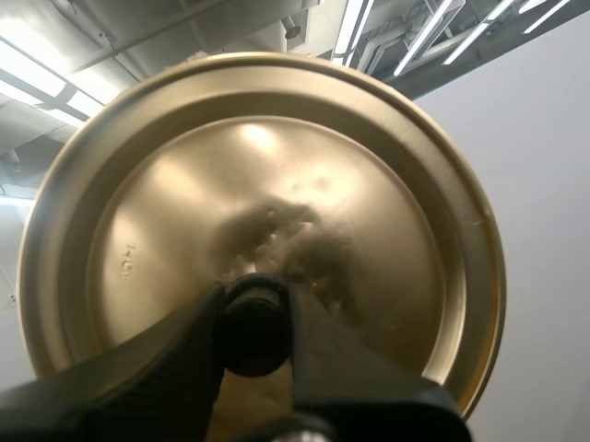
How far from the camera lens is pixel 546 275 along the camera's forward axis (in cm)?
50.0

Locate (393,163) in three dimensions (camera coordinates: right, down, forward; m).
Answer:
(0.034, -0.021, 0.134)

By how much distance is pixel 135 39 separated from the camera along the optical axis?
1784 mm

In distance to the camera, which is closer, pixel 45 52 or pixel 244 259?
pixel 244 259

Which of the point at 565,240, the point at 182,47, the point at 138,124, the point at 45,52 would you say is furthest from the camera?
the point at 182,47

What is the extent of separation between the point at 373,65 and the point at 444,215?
410.9cm

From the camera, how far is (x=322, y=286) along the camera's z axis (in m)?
0.137

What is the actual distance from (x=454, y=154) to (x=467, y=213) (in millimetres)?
22

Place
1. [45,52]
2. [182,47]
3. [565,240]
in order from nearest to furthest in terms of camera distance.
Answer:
[565,240] → [45,52] → [182,47]

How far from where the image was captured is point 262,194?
13.5cm

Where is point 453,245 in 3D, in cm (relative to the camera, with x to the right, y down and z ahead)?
(5.6, 0.9, 13.3)

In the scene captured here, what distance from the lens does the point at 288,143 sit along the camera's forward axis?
0.134 m

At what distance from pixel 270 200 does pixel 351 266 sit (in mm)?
40

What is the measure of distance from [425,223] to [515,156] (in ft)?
1.461

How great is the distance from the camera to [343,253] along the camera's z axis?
137mm

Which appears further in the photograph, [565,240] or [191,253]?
[565,240]

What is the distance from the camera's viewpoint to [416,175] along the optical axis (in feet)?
0.432

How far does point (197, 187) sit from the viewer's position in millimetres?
135

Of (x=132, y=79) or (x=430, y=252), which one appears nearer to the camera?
(x=430, y=252)

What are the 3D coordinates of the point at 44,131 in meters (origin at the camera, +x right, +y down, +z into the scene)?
(-1.633, -0.566, 2.255)

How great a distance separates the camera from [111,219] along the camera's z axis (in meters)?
0.136

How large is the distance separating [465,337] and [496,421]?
0.485m

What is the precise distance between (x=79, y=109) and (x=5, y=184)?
1.519 metres
